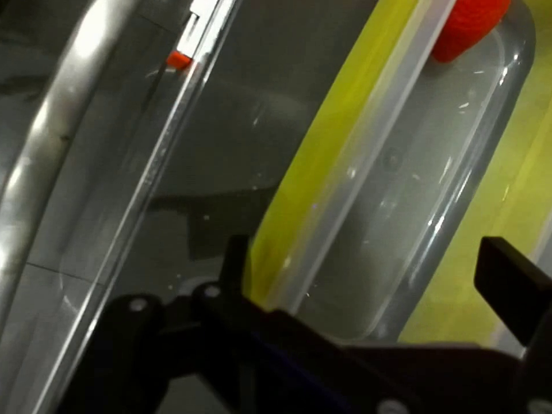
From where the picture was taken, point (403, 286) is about 23.7 cm away.
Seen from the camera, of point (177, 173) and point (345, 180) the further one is point (177, 173).
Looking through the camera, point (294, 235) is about 14.0 cm away.
